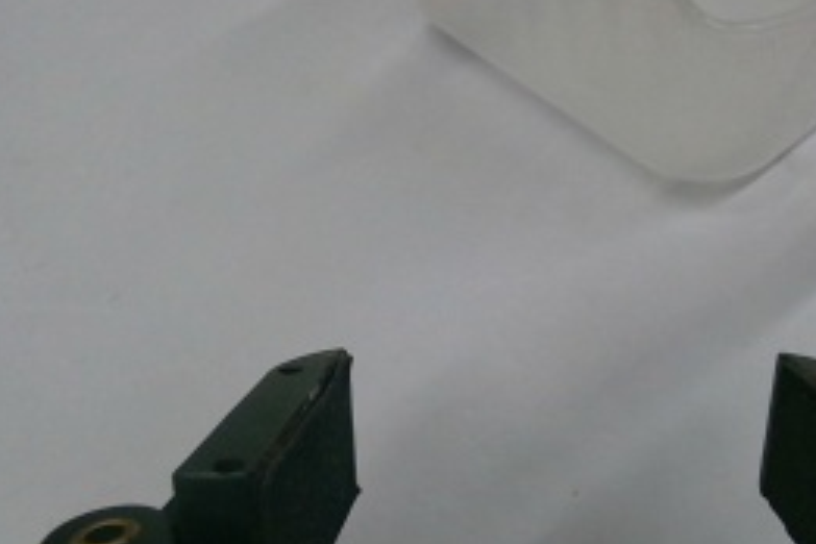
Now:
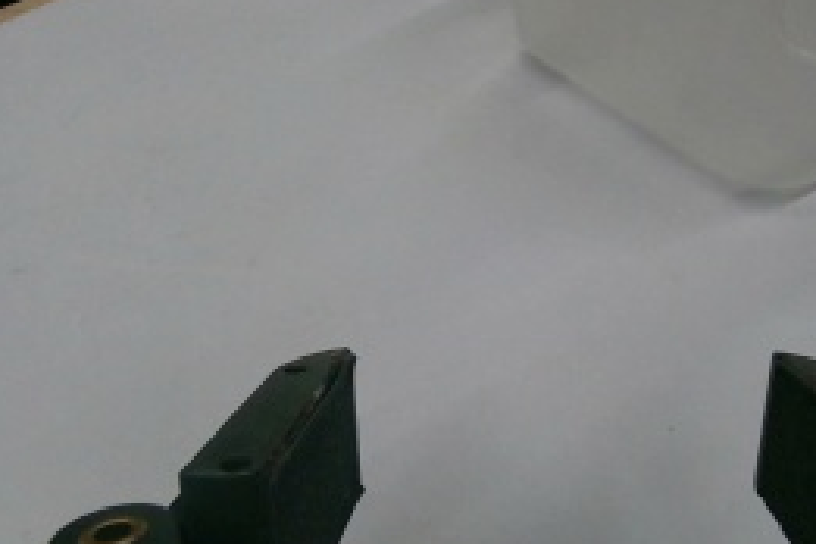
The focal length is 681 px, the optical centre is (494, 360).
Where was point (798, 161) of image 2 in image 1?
[734, 150]
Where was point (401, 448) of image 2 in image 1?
hidden
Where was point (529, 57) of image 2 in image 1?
[435, 31]
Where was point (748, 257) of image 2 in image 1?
[680, 269]
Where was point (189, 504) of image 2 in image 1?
on the gripper
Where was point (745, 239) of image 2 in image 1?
[677, 245]
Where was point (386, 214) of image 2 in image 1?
[268, 233]
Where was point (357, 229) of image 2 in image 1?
[236, 254]
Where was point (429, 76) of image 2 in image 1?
[325, 60]
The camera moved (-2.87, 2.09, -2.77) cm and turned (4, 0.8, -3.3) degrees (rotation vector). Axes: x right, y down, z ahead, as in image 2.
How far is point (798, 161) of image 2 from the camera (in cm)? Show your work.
Match in image 1: (734, 150)
Lens distortion: small
Without the rotation = (734, 150) rotated by (-4, -0.8, 3.3) degrees = (729, 215)
Disparity in x = 729 − 798 = -69 px
Pixels from centre = 729 − 494 = 235 px
Depth = (focal length × move right − pixels from centre × move ahead) ÷ disparity = (681 × (-2.87) − 235 × (-2.77)) ÷ (-69) = (-1954.47 − (-650.95)) ÷ (-69) = -1303.52 ÷ (-69) = 18.9 cm
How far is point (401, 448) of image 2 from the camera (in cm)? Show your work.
Match in image 1: hidden, so can't triangulate
Depth by eye ≈ 16.9 cm
